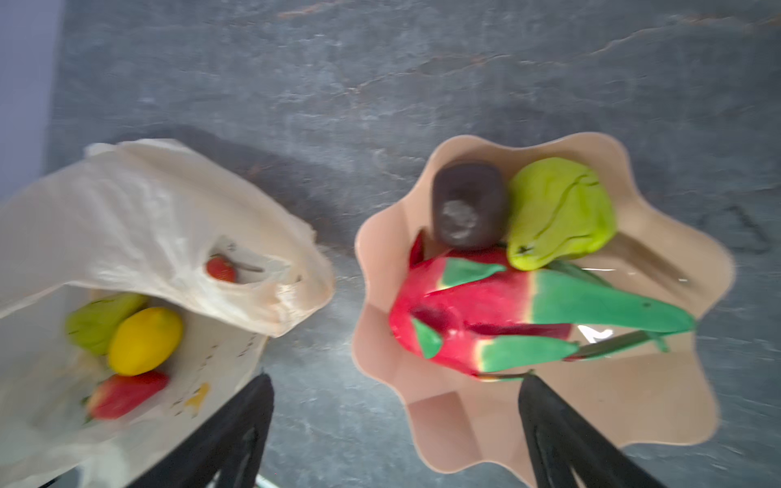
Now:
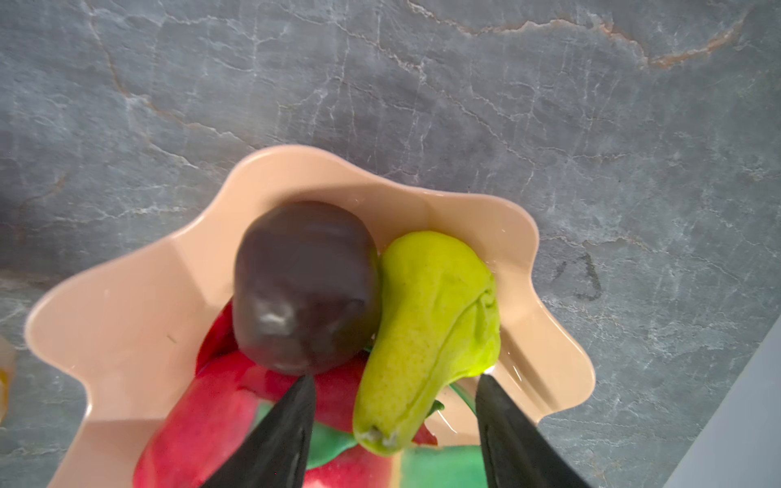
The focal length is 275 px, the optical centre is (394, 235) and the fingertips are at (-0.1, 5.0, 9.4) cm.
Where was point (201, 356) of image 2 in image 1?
[414, 266]
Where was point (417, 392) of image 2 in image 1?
[542, 230]
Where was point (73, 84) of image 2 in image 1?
[355, 150]
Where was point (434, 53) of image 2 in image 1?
[540, 83]
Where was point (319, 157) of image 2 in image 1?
[466, 138]
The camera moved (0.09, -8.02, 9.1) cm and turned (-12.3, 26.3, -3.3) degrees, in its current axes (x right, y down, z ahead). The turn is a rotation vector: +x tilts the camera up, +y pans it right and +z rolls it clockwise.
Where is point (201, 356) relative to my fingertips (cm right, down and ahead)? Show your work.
In image 1: (414, 266)
Lens distortion: small
Corrected for the turn = (414, 266) rotated by (12.3, -26.3, 3.3) degrees = (281, 203)
Parallax in y = 203 - 356 = -153 px
Pixels from centre = 203 - 235 = -32 px
Depth = (focal length × move down - pixels from centre × move ahead) / parallax = (275 × (-8.02) - (-32) × 9.1) / (-153) = (-2205.5 - (-291.2)) / (-153) = -1914.3 / (-153) = 12.5 cm
Right of the camera ≈ -8.8 cm
Down from the camera ≈ 5.2 cm
Offset = (right, down, depth) - fingertips = (-8.8, 5.2, 12.5) - (-0.1, 5.0, 9.4) = (-8.7, 0.2, 3.1) cm
Between the fingers? no
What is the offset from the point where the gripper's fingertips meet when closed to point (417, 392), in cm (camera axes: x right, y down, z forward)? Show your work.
In image 1: (542, 230)
Lens distortion: small
Corrected for the turn = (542, 230) rotated by (12.3, -26.3, 3.3) degrees = (406, 177)
Parallax in y = 177 - 392 = -215 px
Pixels from centre = 177 - 235 = -58 px
Depth = (focal length × move down - pixels from centre × move ahead) / parallax = (275 × (-8.02) - (-58) × 9.1) / (-215) = (-2205.5 - (-527.8)) / (-215) = -1677.7 / (-215) = 7.8 cm
Right of the camera ≈ 0.7 cm
Down from the camera ≈ 4.2 cm
Offset = (right, down, depth) - fingertips = (0.7, 4.2, 7.8) - (-0.1, 5.0, 9.4) = (0.8, -0.8, -1.6) cm
Between the fingers? maybe
